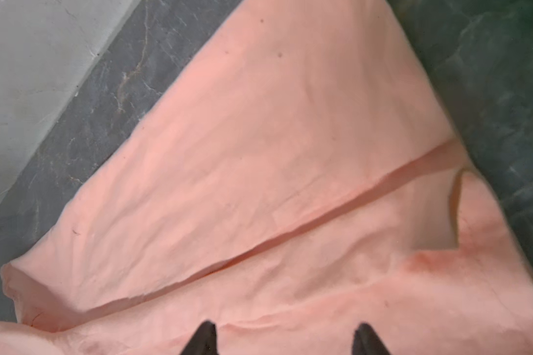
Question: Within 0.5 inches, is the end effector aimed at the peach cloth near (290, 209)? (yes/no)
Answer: No.

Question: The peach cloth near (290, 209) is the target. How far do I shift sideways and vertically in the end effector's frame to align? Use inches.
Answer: right by 0.2, down by 1.1

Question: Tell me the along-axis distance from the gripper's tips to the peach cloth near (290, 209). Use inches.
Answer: 3.8

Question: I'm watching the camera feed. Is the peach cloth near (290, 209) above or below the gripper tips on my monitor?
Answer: Above.

